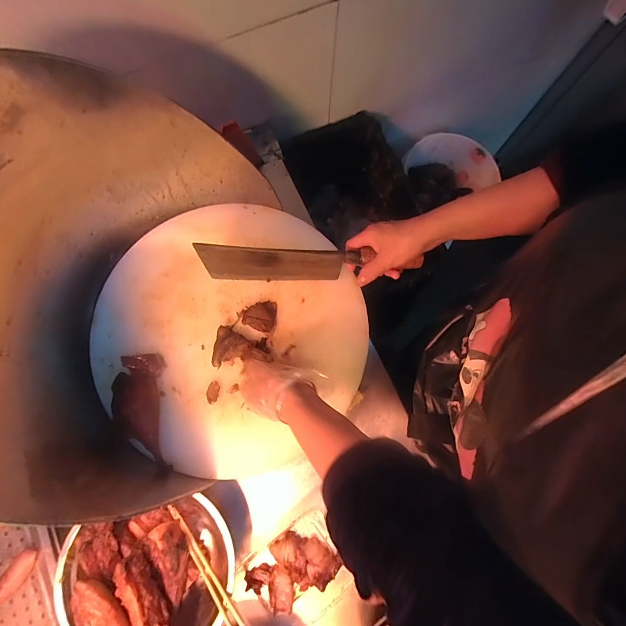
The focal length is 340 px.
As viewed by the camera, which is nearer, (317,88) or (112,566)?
(112,566)

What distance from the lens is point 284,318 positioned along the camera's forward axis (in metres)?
0.525

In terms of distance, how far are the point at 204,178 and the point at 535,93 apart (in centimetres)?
126.0

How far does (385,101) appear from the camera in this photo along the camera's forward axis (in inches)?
40.72

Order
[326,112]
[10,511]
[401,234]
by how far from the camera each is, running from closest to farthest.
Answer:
[10,511] → [401,234] → [326,112]

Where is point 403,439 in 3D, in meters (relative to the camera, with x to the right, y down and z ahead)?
(0.144, 0.202, 0.537)

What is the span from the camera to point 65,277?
1.571 feet

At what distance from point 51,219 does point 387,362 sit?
2.091 feet

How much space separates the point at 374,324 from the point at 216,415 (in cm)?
39.0

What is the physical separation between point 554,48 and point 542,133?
1.357 ft

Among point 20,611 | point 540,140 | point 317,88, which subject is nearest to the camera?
point 20,611

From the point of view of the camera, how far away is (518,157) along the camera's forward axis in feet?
4.779

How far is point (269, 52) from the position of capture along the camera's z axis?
1.765ft

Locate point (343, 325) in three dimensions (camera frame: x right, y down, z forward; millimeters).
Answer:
(47, 19, 528)

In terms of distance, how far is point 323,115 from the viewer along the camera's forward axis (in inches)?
28.87

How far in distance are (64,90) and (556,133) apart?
1632 millimetres

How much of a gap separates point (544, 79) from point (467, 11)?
50.9 cm

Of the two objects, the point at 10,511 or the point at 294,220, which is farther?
the point at 294,220

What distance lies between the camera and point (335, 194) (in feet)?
2.984

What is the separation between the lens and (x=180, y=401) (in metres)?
0.489

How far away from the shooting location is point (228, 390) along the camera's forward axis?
0.499m

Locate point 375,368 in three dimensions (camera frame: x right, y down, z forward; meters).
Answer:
(0.106, 0.093, 0.571)

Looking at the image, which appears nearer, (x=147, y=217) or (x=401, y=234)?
(x=401, y=234)
